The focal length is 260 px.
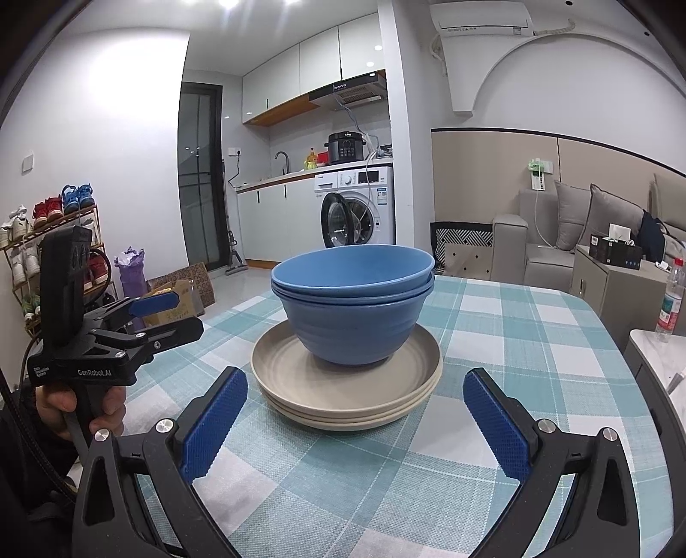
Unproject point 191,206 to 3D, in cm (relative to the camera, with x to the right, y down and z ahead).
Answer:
(-163.2, -89.6, 212.7)

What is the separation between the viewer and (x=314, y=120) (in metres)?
2.285

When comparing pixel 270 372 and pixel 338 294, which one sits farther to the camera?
pixel 270 372

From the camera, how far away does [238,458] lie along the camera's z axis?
0.570ft

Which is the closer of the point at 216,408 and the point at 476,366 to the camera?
the point at 216,408

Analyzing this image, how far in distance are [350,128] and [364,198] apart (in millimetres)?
1062

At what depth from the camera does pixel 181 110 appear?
5.481 ft

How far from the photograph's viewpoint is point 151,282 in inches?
53.30

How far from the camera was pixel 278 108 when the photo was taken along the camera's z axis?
207.3cm

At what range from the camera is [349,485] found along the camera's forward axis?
0.155 metres

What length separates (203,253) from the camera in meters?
2.359

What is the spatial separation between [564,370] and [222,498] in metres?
0.376

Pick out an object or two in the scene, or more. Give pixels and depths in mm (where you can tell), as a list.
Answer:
- black cooker (346, 147): 1723 mm
- washing machine (358, 206)

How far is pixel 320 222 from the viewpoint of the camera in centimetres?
205.9

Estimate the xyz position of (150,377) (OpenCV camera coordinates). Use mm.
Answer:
(-282, 112, 267)

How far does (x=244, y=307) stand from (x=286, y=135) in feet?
9.190

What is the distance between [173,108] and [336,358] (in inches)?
83.70

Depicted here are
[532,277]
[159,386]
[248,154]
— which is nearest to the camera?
[159,386]
